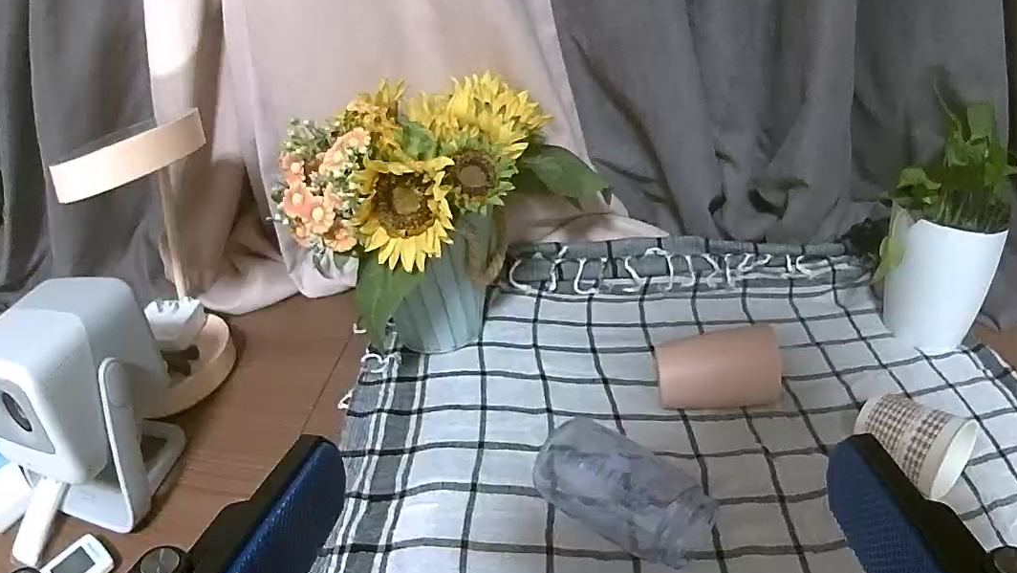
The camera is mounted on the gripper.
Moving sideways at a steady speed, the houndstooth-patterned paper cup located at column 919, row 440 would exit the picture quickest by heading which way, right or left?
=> right
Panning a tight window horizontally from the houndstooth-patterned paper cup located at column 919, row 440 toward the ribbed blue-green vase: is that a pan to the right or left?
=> left
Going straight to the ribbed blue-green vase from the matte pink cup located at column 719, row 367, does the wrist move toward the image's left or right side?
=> left
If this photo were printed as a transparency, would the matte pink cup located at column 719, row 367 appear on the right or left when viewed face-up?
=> right
